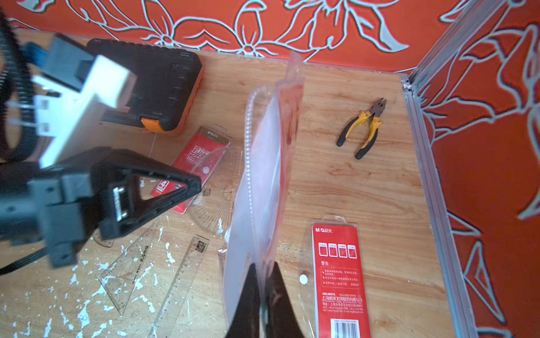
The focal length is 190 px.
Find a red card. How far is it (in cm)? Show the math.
Position in the image: (340, 293)
Edge pixels: (314, 283), (363, 278)
Span in pixels = sqrt((363 - 314)^2 + (283 - 278)^2) = 49 px
Actual span: about 7.8 cm
Depth = focal length * actual span / span in pixels = 190 * 7.8 / 49 = 30.2 cm
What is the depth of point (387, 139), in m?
0.411
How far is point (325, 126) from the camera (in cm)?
42.3
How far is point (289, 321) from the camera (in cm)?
6.2
